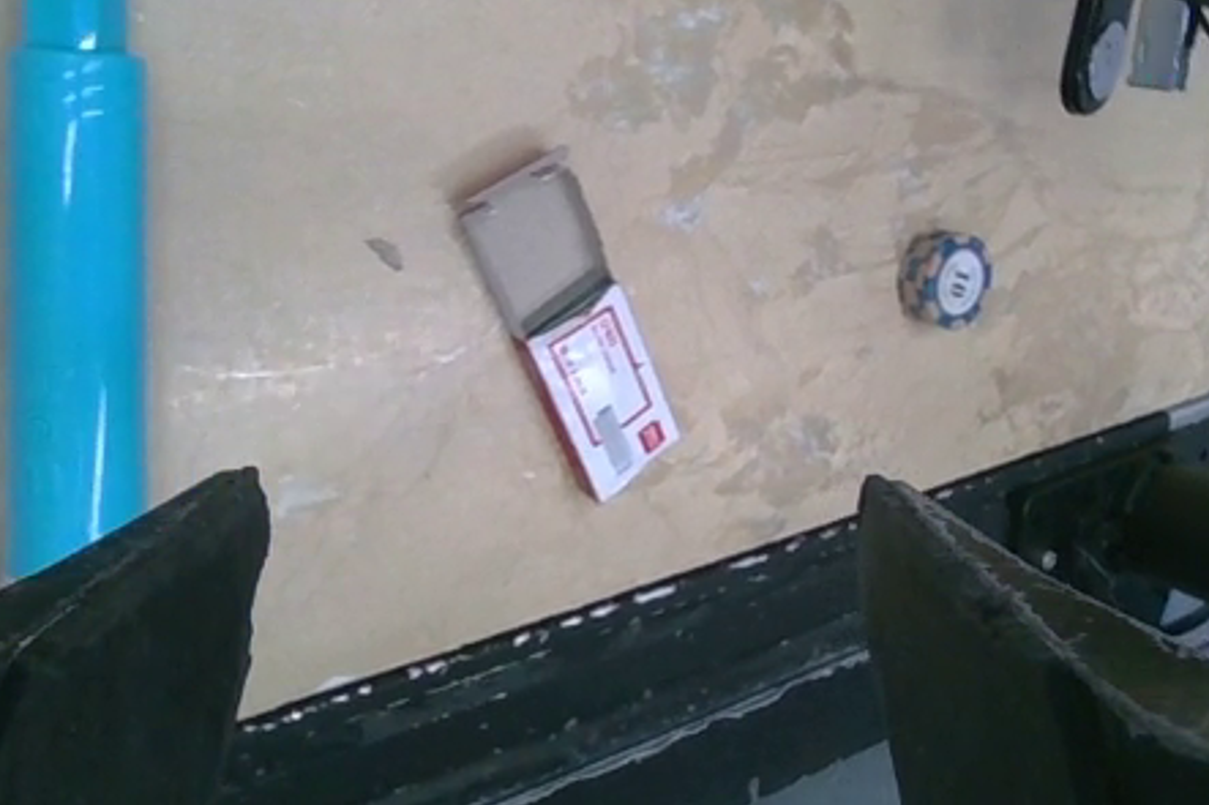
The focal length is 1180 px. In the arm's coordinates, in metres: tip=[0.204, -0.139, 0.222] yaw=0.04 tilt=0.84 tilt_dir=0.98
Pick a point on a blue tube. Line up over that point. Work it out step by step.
Blue tube: at (80, 80)
Where the gripper would land: (162, 260)
Offset right in the picture ≈ -0.023 m
Offset up in the picture ≈ 0.049 m
Picture right, in the arm's axes = (cos(yaw), sin(yaw)) = (cos(0.04), sin(0.04)) = (0.999, 0.040)
Picture up, in the arm's axes = (-sin(yaw), cos(yaw)) = (-0.040, 0.999)
Move = offset right × picture right + offset up × picture up = -0.023 × (0.999, 0.040) + 0.049 × (-0.040, 0.999) = (-0.025, 0.048) m
Goal = tip + move = (0.204, -0.139) + (-0.025, 0.048) = (0.179, -0.091) m
Length of the move = √((-0.025)² + 0.048²) = 0.054 m
Lined up already (within 0.02 m)? 0.054 ≥ 0.02, so no
